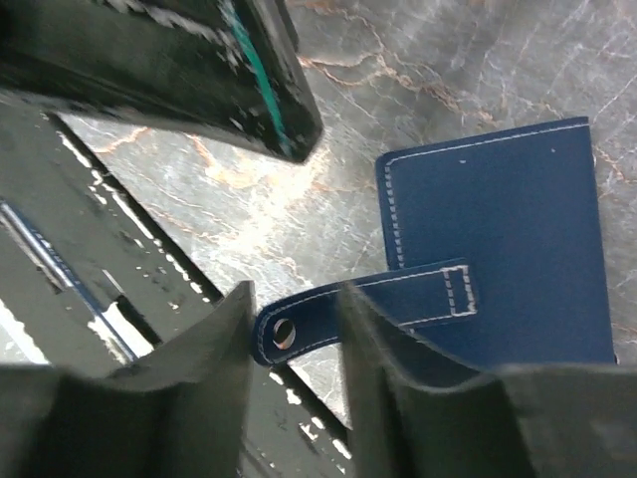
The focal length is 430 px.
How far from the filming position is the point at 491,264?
15.9cm

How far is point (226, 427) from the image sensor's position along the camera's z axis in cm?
9.4

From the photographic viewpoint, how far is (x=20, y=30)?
0.08 m

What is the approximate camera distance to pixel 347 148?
0.19m

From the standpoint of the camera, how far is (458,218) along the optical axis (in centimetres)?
16.0

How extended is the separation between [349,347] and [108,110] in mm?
83

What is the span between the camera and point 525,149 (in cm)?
15.6

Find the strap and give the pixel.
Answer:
(379,300)

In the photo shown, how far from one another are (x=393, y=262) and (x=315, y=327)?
0.158 feet

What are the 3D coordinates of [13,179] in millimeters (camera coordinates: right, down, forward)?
(-186, -36, 252)

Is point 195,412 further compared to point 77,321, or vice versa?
point 77,321

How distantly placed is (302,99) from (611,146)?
0.13 m

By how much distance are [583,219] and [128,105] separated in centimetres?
15.2

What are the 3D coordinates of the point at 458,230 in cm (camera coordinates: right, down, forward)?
(5.1, -0.3, 16.1)

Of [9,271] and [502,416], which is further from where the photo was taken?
[9,271]

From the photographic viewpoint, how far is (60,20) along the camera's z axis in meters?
0.08

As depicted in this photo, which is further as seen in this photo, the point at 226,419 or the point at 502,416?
the point at 226,419

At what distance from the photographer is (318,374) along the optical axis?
20.8cm
